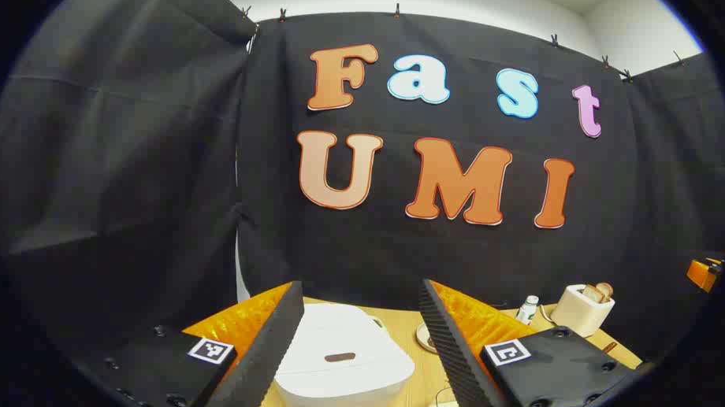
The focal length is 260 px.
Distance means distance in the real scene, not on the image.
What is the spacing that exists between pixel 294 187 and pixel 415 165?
1.600 feet

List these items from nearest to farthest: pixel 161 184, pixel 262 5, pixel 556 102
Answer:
1. pixel 161 184
2. pixel 556 102
3. pixel 262 5

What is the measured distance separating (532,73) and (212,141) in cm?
134.7

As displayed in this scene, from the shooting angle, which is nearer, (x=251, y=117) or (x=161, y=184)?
(x=161, y=184)

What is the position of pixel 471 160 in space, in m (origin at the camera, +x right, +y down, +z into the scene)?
(0.393, -0.168, 0.832)

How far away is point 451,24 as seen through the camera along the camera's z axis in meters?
0.78

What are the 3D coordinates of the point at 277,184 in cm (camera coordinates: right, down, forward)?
(-35.3, -8.5, 100.4)

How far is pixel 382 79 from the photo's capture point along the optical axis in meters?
0.86

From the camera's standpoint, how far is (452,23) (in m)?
0.77

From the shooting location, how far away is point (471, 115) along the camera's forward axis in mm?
818

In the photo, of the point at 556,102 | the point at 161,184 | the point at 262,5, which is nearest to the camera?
the point at 161,184

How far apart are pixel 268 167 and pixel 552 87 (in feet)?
4.22

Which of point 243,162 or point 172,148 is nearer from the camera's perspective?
point 172,148

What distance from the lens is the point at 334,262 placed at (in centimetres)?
98.3

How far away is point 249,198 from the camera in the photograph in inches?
40.00

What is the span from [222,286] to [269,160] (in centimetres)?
66.4

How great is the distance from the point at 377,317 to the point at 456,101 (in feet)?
3.05

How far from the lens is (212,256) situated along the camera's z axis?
34.61 inches

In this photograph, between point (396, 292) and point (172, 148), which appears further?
point (396, 292)

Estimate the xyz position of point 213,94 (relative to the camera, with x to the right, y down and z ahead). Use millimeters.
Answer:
(-580, -465, 759)

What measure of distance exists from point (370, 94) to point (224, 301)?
1.19 m

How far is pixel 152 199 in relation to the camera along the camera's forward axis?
56.7 centimetres

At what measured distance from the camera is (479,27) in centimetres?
75.1
